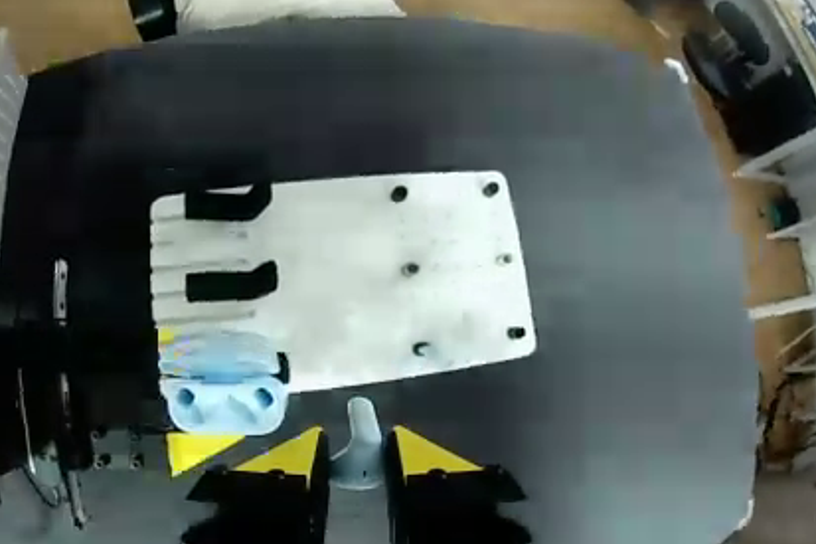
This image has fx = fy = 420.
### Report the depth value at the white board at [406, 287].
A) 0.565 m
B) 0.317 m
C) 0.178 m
B

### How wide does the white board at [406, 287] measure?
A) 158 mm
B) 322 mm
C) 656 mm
A

